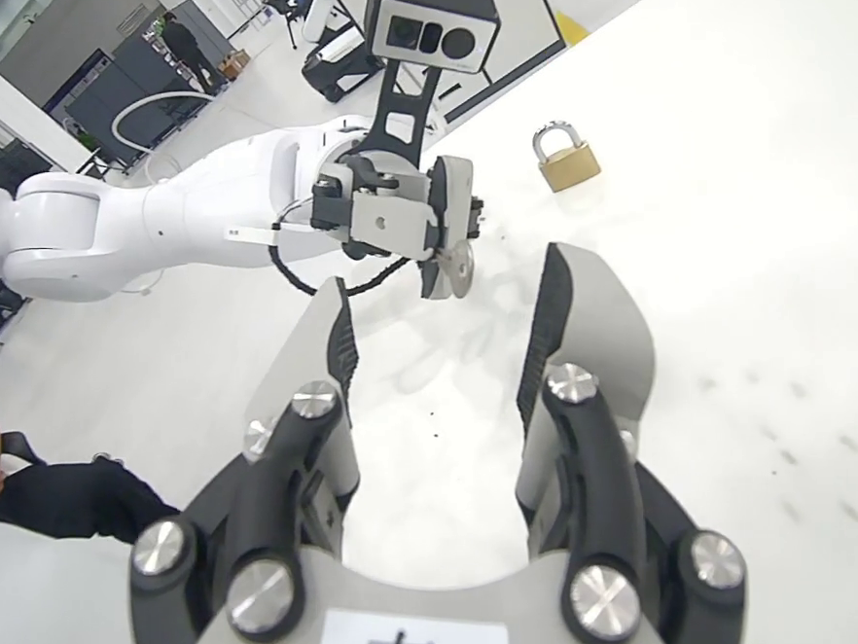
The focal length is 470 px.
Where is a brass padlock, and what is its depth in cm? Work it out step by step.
Location: (568, 166)
Opposite edges: (540, 165), (585, 143)
Apparent size = sqrt((585 - 540)^2 + (165 - 143)^2) = 50 px
Real size: about 3.8 cm
Depth = focal length * real size / apparent size = 470 * 3.8 / 50 = 35.7 cm
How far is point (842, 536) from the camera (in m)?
0.168
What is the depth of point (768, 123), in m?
0.305
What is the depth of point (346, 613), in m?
0.054
